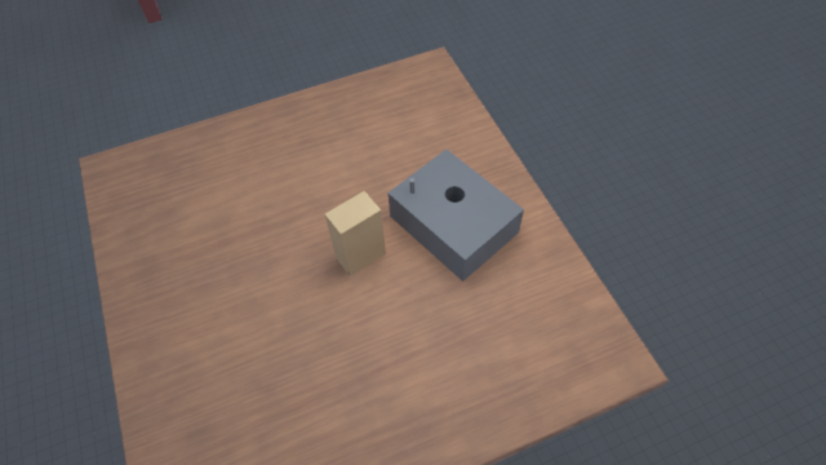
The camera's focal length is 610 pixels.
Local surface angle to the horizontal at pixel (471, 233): 0 deg
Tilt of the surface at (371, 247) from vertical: 0 deg
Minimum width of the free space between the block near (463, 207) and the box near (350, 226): 5.0 cm
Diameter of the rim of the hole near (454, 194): 3.3 cm
